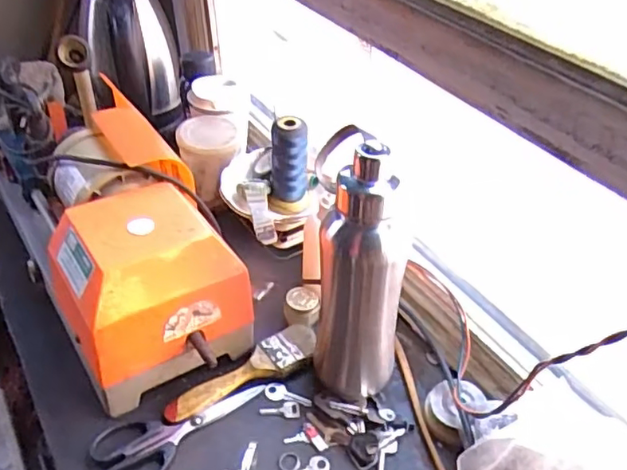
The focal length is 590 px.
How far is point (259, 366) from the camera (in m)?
0.620
